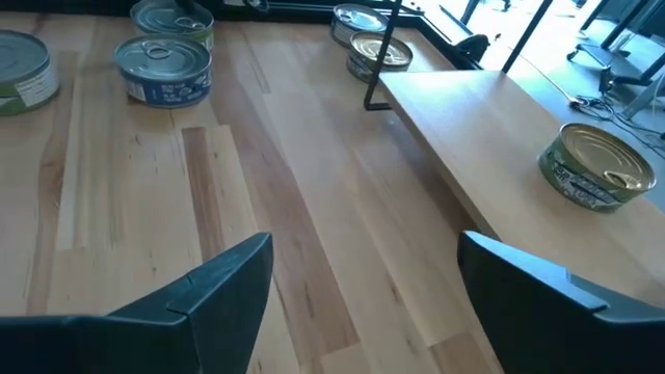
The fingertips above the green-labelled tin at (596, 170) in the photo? No.
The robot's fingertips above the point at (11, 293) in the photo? Yes.
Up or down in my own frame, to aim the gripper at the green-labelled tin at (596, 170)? The gripper should go down.
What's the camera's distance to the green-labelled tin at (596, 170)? I'd say 28.6 centimetres.
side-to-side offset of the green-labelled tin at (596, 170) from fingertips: 21.0 centimetres right, approximately.
